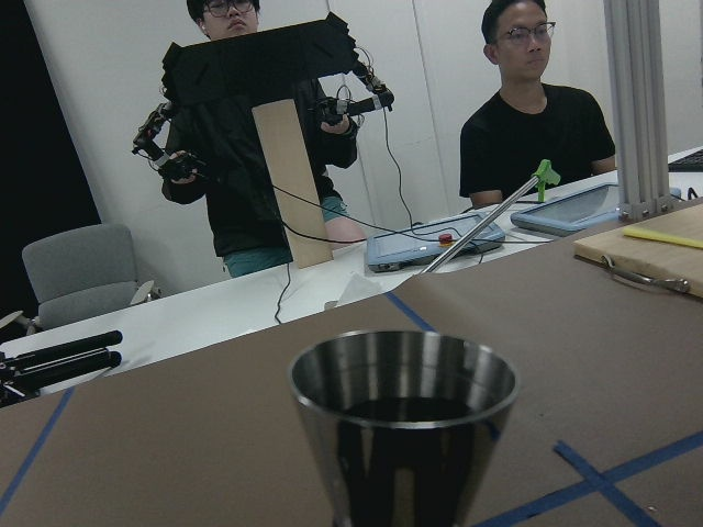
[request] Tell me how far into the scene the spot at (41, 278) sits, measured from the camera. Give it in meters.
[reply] About 2.076 m from the camera.
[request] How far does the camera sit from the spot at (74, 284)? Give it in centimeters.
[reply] 209.6 cm.
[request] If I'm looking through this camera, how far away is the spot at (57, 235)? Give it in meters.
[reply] The depth is 2.067 m.
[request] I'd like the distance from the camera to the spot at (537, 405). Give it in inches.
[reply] The camera is 15.0 in from the spot at (537, 405).
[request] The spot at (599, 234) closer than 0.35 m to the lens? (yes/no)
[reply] no
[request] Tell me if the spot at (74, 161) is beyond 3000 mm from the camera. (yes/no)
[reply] no
